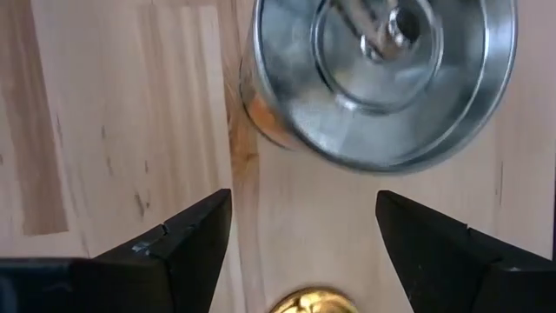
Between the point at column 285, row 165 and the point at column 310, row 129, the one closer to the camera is the point at column 310, row 129.
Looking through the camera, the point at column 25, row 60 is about 141 mm away.
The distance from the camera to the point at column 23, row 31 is 140 mm.
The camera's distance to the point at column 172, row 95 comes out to 156 mm.
